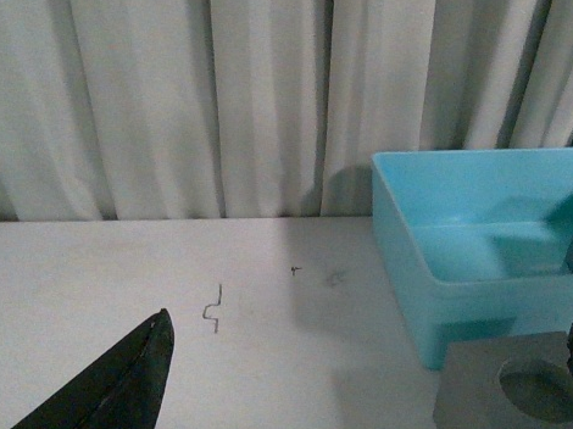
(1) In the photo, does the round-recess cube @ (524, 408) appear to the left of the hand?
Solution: No
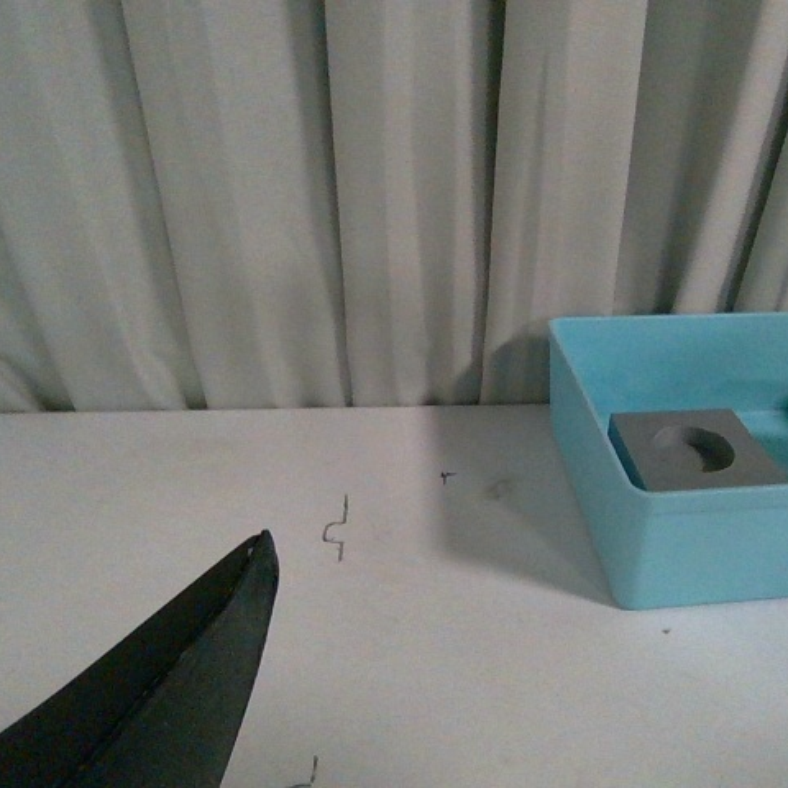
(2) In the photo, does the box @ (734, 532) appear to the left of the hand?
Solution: No
